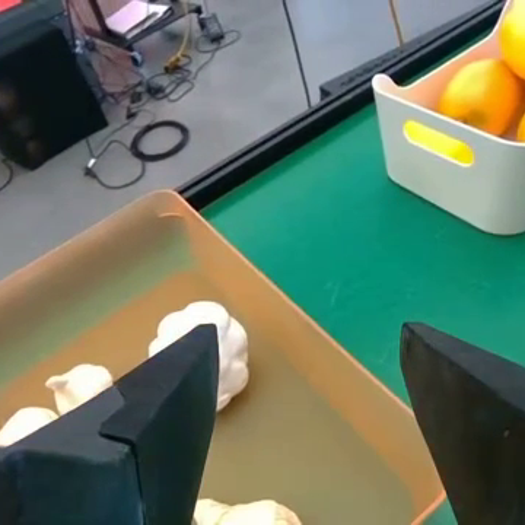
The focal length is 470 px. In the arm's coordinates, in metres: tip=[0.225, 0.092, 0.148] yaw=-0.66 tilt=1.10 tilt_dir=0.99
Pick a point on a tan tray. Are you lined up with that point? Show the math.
Tan tray: pixel (320, 449)
Spot straight below the gripper: below the picture
Gap right in the picture ~ -0.004 m
Gap up in the picture ~ 0.038 m
Picture right, in the arm's axes = (cos(yaw), sin(yaw)) = (cos(-0.66), sin(-0.66)) = (0.790, -0.613)
Picture up, in the arm's axes = (-sin(yaw), cos(yaw)) = (0.613, 0.790)
Move = gap right * picture right + gap up * picture up = -0.004 * (0.790, -0.613) + 0.038 * (0.613, 0.790) = (0.020, 0.032) m
Target = tip + move = (0.225, 0.092) + (0.020, 0.032) = (0.245, 0.124) m
Distance to move = sqrt(0.020**2 + 0.032**2) = 0.038 m
Lined up (within 0.02 m)? 0.038 >= 0.02, so no
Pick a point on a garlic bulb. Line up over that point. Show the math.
Garlic bulb: pixel (28, 414)
Spot straight below the gripper: below the picture
Gap right in the picture ~ -0.165 m
Gap up in the picture ~ 0.056 m
Picture right, in the arm's axes = (cos(yaw), sin(yaw)) = (cos(-0.66), sin(-0.66)) = (0.790, -0.613)
Picture up, in the arm's axes = (-sin(yaw), cos(yaw)) = (0.613, 0.790)
Move = gap right * picture right + gap up * picture up = -0.165 * (0.790, -0.613) + 0.056 * (0.613, 0.790) = (-0.096, 0.145) m
Target = tip + move = (0.225, 0.092) + (-0.096, 0.145) = (0.129, 0.237) m
Distance to move = sqrt((-0.096)**2 + 0.145**2) = 0.174 m
Already lined up (within 0.02 m)? 0.174 >= 0.02, so no
